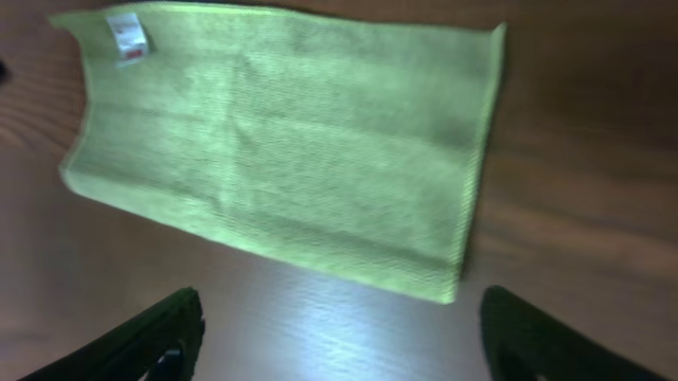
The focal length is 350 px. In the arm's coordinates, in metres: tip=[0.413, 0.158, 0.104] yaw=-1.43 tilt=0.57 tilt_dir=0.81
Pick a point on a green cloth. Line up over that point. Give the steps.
Green cloth: pixel (283, 137)
Going straight down, the gripper lands at: (408, 250)
Gap right in the image: about -0.082 m
Gap up in the image: about 0.070 m
Image right, in the arm's axes = (cos(yaw), sin(yaw)) = (cos(-1.43), sin(-1.43)) = (0.140, -0.990)
Image up, in the arm's axes = (-sin(yaw), cos(yaw)) = (0.990, 0.140)
Move = gap right * image right + gap up * image up = -0.082 * (0.140, -0.990) + 0.070 * (0.990, 0.140) = (0.058, 0.091) m
Target = tip + move = (0.413, 0.158) + (0.058, 0.091) = (0.471, 0.249) m
Length of the move = sqrt(0.058^2 + 0.091^2) = 0.108 m
Already lined up (within 0.02 m)? 0.108 >= 0.02, so no
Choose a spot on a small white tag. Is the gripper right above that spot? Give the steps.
Small white tag: pixel (125, 25)
Going straight down, the gripper lands at: (408, 250)
Gap right in the image: about -0.224 m
Gap up in the image: about 0.166 m
Image right, in the arm's axes = (cos(yaw), sin(yaw)) = (cos(-1.43), sin(-1.43)) = (0.140, -0.990)
Image up, in the arm's axes = (-sin(yaw), cos(yaw)) = (0.990, 0.140)
Move = gap right * image right + gap up * image up = -0.224 * (0.140, -0.990) + 0.166 * (0.990, 0.140) = (0.133, 0.245) m
Target = tip + move = (0.413, 0.158) + (0.133, 0.245) = (0.546, 0.403) m
Length of the move = sqrt(0.133^2 + 0.245^2) = 0.279 m
Lined up (within 0.02 m)? 0.279 >= 0.02, so no
